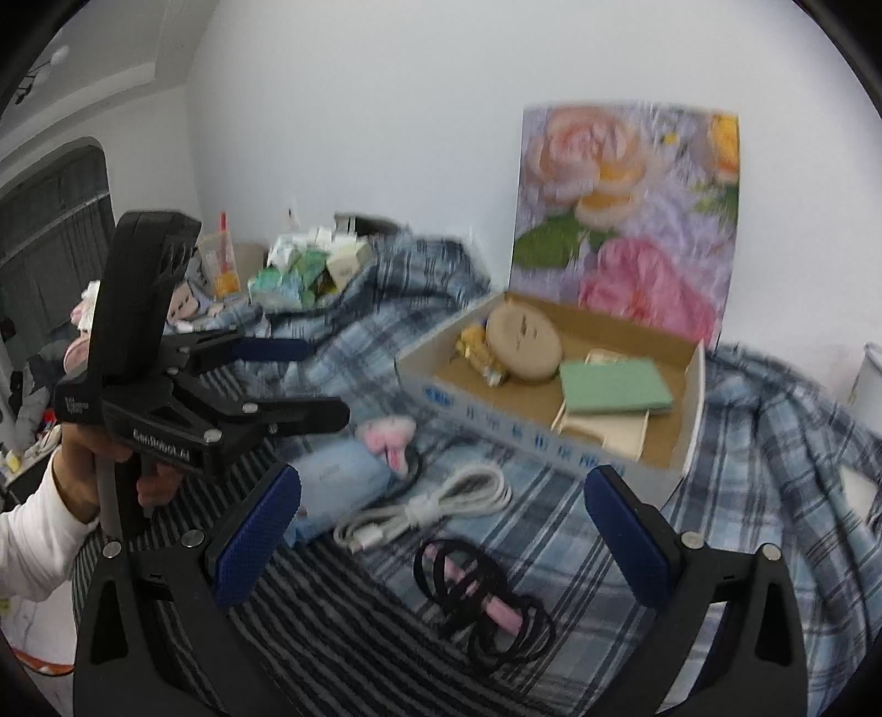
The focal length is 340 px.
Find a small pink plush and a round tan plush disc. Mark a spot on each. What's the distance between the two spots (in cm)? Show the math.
Small pink plush: at (387, 437), depth ~ 23.5 cm
Round tan plush disc: at (522, 337), depth ~ 31.0 cm
Gap across the image ~ 13.8 cm
Depth gap = 31.0 - 23.5 = 7.5 cm
Straight-line distance = sqrt(gap across the image**2 + depth gap**2) = sqrt(13.8**2 + 7.5**2) = 15.7 cm
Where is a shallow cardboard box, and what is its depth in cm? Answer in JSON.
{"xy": [528, 429], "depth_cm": 21.7}
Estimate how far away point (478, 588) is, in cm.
14.2
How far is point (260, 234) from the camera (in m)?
1.239
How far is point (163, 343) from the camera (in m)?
0.156
